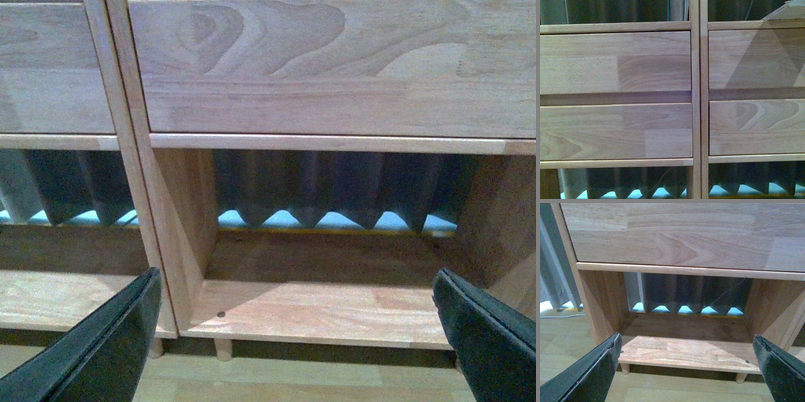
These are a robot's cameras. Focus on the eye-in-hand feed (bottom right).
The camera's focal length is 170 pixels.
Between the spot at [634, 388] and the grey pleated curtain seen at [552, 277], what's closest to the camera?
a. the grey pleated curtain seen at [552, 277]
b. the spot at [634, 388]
b
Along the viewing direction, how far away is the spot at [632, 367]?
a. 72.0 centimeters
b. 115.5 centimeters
a
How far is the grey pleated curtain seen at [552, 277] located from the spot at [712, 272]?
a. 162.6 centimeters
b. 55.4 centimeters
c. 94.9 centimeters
c
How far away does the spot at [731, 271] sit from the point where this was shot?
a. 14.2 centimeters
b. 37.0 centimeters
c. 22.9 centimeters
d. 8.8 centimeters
b
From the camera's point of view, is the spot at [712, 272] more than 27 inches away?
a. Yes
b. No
b
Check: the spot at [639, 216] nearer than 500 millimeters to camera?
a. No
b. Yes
b
